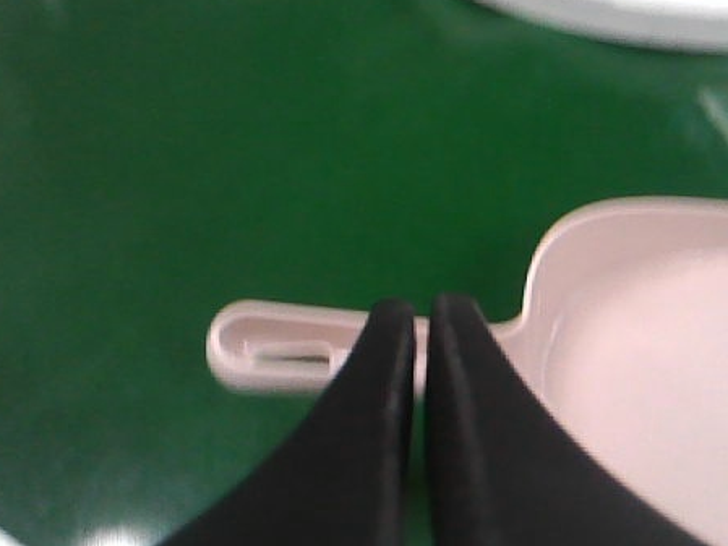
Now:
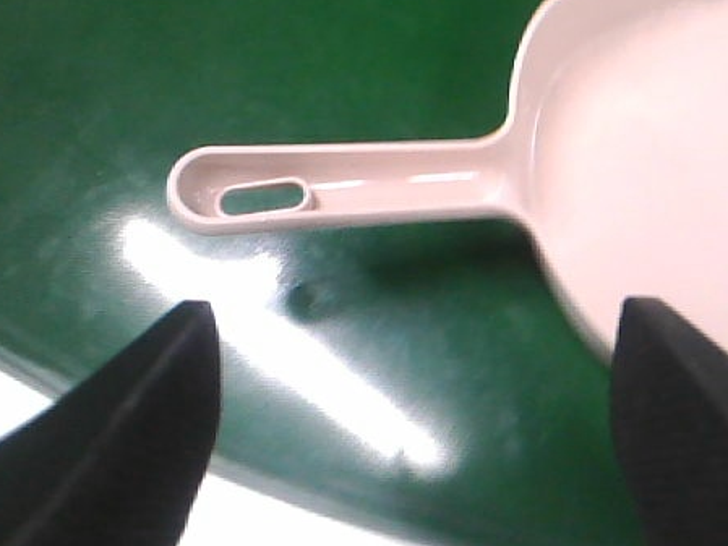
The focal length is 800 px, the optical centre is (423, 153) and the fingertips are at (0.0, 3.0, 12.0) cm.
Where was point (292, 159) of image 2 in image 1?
[324, 328]
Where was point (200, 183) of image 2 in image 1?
[240, 338]
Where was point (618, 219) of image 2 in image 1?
[631, 439]
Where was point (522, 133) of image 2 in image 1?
[537, 337]
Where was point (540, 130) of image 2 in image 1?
[555, 347]
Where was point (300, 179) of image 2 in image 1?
[329, 344]
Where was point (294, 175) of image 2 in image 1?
[324, 340]
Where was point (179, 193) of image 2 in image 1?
[221, 339]
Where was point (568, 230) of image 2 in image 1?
[585, 437]
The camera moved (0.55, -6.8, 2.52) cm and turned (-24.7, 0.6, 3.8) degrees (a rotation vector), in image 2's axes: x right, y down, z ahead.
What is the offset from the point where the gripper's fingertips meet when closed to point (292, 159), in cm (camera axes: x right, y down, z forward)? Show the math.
In image 1: (324, 328)
Lens distortion: small
With the camera's turn undone = (324, 328) rotated by (24.7, -0.6, -3.8) degrees = (316, -16)
Shift in y = -16 - 159 = -175 px
Pixels from centre = -16 - 153 = -169 px
Depth = (focal length * move down - pixels from centre * move ahead) / shift = (800 * (-6.8) - (-169) * 2.52) / (-175) = (-5440 - (-425.88)) / (-175) = -5014.12 / (-175) = 28.7 cm
Right of the camera = (x - centre x) * depth / focal length = (292 - 423) * 28.7 / 800 = -4.7 cm
Down from the camera = (y - centre y) * depth / focal length = (159 - 153) * 28.7 / 800 = 0.2 cm
From the fingertips = (right, down, depth) - fingertips = (-4.7, 0.2, 28.7) - (0.0, 3.0, 12.0) = (-4.7, -2.8, 16.7) cm
Would the fingertips close on that exact spot? no
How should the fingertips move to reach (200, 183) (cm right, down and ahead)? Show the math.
In image 1: (240, 338)
Lens distortion: small
With the camera's turn undone = (240, 338) rotated by (24.7, -0.6, -3.8) degrees = (234, 0)
Shift in y = 0 - 183 = -183 px
Pixels from centre = 0 - 153 = -153 px
Depth = (focal length * move down - pixels from centre * move ahead) / shift = (800 * (-6.8) - (-153) * 2.52) / (-183) = (-5440 - (-385.56)) / (-183) = -5054.44 / (-183) = 27.6 cm
Right of the camera = (x - centre x) * depth / focal length = (200 - 423) * 27.6 / 800 = -7.7 cm
Down from the camera = (y - centre y) * depth / focal length = (183 - 153) * 27.6 / 800 = 1.0 cm
From the fingertips = (right, down, depth) - fingertips = (-7.7, 1.0, 27.6) - (0.0, 3.0, 12.0) = (-7.7, -2.0, 15.6) cm
Would the fingertips close on that exact spot? no
